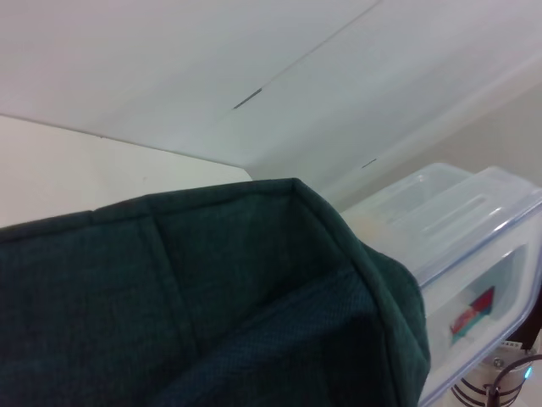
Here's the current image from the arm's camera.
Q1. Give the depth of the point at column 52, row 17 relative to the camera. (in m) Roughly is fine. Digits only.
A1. 0.36

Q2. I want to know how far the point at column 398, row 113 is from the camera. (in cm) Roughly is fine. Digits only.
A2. 96

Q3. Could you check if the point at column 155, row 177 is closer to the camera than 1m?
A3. yes

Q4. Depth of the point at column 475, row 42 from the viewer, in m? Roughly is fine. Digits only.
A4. 0.79

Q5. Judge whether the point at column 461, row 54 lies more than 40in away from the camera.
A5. no

